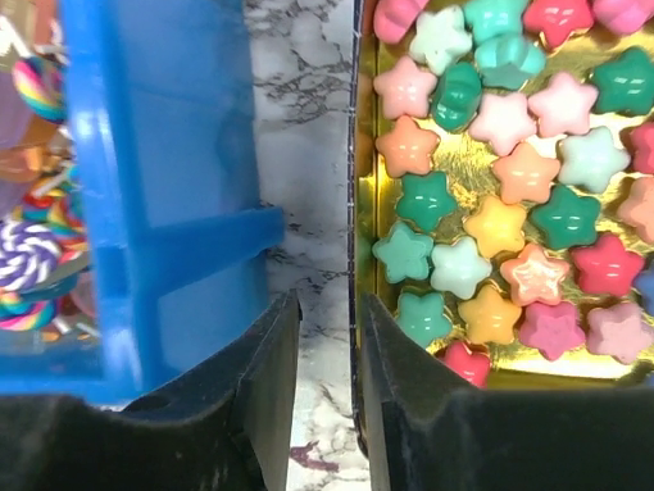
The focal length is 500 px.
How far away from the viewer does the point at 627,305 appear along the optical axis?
17.9 cm

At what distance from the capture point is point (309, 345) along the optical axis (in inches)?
9.04

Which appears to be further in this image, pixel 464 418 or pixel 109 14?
pixel 109 14

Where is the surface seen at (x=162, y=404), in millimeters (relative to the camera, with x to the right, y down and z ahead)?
(-24, 23, 73)

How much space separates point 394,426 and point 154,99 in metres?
0.112

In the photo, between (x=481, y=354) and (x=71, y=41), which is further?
(x=481, y=354)

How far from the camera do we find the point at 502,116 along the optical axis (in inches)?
7.03

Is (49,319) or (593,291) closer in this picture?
(593,291)

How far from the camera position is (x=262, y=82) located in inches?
8.57

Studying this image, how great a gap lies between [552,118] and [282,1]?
11.9 cm

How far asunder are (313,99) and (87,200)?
0.394 feet

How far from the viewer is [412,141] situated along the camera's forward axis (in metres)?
0.188

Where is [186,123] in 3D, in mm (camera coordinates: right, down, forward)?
(-43, -37, 155)

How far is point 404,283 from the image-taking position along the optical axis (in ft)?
0.666

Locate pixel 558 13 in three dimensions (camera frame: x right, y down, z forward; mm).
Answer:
(81, -81, 170)

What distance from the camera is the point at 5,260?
179 mm

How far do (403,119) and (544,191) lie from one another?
0.058m

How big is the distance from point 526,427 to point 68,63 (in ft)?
0.390

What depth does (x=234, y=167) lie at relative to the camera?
0.195 metres

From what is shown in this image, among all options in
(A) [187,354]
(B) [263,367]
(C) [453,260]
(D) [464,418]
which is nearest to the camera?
(D) [464,418]

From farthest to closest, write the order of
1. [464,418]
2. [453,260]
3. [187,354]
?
1. [453,260]
2. [187,354]
3. [464,418]

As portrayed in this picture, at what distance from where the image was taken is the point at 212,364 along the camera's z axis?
0.094m

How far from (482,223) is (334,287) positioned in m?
0.071
